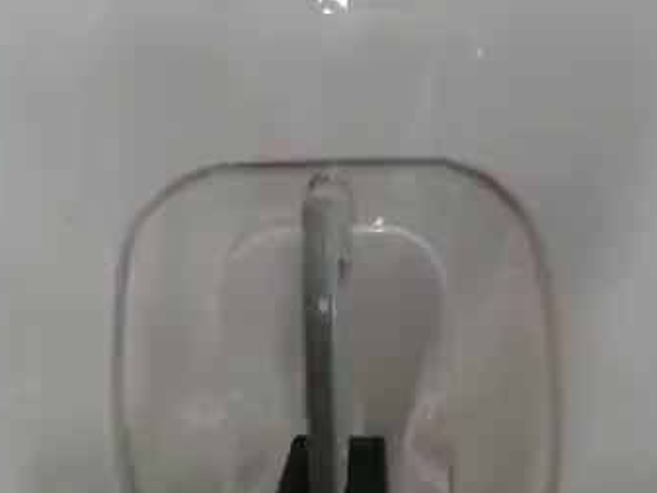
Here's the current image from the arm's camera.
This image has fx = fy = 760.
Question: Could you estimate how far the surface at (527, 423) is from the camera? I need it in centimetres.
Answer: 16.7 centimetres

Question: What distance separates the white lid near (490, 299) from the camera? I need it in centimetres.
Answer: 16.2 centimetres

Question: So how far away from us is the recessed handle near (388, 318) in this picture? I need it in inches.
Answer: 6.4 inches

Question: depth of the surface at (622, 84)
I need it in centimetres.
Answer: 15.0 centimetres

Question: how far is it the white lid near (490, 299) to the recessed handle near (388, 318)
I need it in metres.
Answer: 0.022 metres

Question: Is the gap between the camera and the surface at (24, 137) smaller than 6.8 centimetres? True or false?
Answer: False

